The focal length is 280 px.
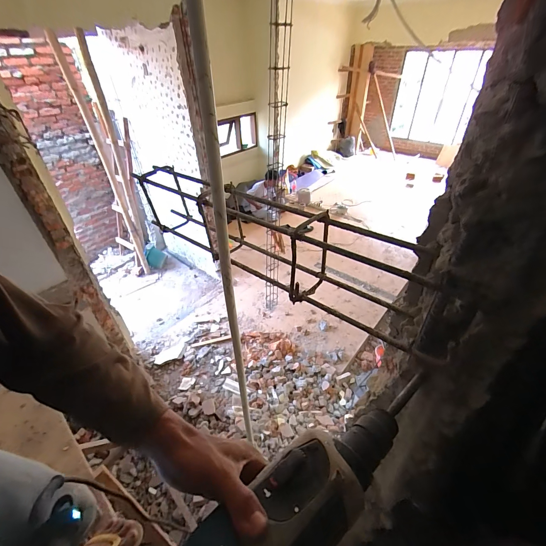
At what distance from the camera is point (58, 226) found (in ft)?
5.841

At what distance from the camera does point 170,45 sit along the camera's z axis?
7.027 ft

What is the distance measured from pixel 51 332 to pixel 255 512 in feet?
0.847

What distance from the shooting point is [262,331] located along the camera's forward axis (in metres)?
2.929

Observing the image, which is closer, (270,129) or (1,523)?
(1,523)

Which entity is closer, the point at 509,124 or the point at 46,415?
the point at 509,124

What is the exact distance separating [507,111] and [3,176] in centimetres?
211.8

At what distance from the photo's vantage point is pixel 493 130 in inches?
9.01

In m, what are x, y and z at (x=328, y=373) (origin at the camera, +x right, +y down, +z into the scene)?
(0.498, 0.902, 2.539)

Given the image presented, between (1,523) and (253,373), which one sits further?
(253,373)

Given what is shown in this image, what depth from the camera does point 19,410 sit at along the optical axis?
3.529ft

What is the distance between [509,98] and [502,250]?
0.122 meters

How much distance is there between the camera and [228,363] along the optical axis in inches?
104.49

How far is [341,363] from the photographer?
2.615 metres

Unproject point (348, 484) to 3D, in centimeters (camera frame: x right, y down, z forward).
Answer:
(6.9, 19.4, 26.2)

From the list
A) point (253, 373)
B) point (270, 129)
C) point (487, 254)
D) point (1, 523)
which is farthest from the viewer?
point (253, 373)

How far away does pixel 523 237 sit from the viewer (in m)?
0.244

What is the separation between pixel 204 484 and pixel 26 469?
483mm

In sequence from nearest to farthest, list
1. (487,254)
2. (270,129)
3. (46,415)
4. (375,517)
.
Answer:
(487,254) → (375,517) → (46,415) → (270,129)

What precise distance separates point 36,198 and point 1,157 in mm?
230

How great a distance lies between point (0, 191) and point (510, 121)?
218.7 centimetres

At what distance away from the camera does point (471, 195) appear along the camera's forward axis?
25.4cm

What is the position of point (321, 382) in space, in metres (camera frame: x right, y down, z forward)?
(0.420, 0.948, 2.461)
